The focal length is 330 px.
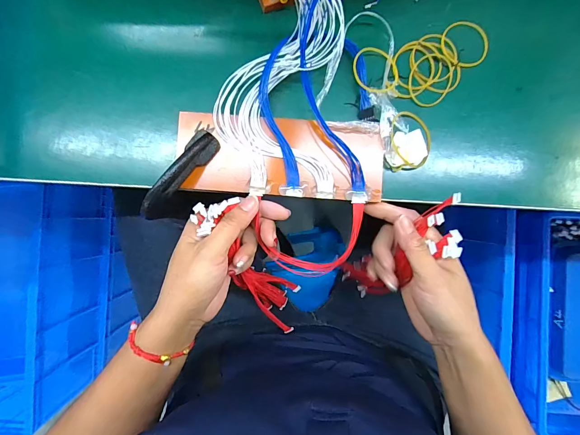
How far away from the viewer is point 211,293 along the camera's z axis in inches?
11.51

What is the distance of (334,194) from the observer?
1.013ft

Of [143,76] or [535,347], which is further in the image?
[535,347]

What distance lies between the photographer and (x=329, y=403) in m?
0.26

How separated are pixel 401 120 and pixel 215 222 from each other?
19.7 centimetres

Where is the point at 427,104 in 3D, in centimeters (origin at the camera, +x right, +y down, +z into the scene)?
(13.1, -10.8, 31.4)

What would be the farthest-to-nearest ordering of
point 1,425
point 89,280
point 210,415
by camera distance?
point 89,280, point 1,425, point 210,415

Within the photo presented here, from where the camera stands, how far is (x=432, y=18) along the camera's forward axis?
31.6cm

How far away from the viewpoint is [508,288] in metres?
0.60

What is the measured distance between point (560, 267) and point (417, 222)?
1.675 feet

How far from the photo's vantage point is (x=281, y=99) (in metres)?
0.32

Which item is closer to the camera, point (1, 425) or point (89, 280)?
point (1, 425)

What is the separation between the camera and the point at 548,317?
24.85 inches

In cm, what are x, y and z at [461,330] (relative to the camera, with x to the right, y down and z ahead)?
(15.3, 10.1, 29.3)

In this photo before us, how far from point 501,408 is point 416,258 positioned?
0.516ft

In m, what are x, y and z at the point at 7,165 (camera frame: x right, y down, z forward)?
(-0.320, -0.059, 0.373)

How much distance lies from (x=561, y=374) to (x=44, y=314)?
1022mm

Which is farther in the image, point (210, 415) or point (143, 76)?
point (143, 76)

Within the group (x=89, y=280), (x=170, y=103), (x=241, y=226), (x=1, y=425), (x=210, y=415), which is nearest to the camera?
(x=210, y=415)

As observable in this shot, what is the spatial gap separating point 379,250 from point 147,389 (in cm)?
25.7

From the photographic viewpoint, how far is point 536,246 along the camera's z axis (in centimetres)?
65.2

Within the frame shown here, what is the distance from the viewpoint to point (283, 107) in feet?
1.06

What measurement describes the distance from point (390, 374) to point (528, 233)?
0.49 meters
